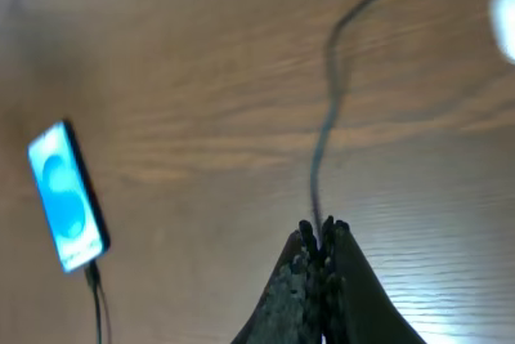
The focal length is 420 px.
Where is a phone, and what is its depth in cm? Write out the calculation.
Pixel: (62, 181)
Edge pixels: (46, 131), (88, 261)
Apparent size = √((88 − 46)² + (261 − 131)²) = 137 px
Actual size ≈ 15.8 cm
Depth = focal length × actual size ÷ apparent size = 420 × 15.8 ÷ 137 = 48.4 cm
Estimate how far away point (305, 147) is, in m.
0.368
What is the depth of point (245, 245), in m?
0.387
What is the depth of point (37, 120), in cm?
50.8
